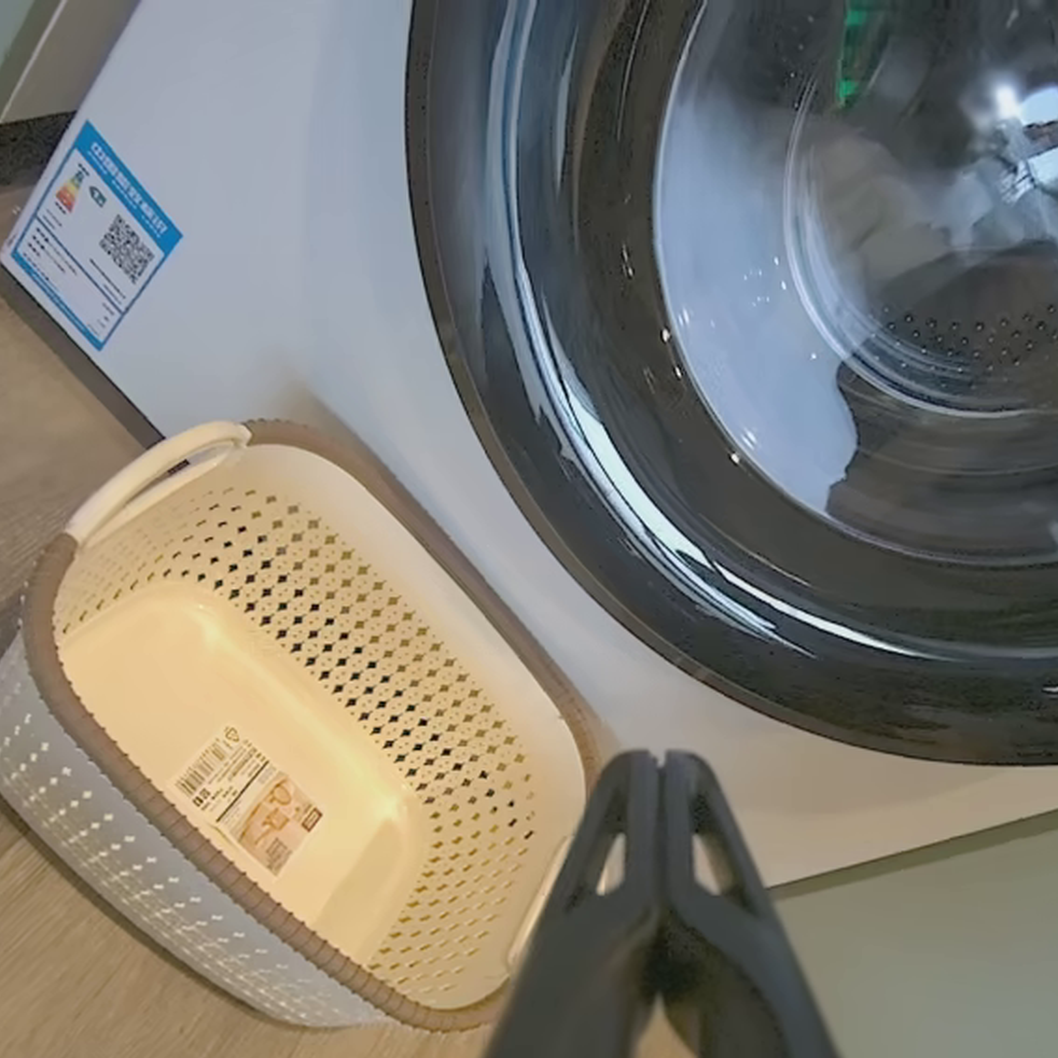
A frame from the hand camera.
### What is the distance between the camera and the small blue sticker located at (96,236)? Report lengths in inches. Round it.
Approximately 19 inches.

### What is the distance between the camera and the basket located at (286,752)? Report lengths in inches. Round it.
Approximately 22 inches.

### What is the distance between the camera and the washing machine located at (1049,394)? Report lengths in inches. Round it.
Approximately 15 inches.

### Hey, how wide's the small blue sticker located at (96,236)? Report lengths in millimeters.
Approximately 74 millimeters.

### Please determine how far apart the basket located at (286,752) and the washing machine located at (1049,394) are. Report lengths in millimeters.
Approximately 459 millimeters.

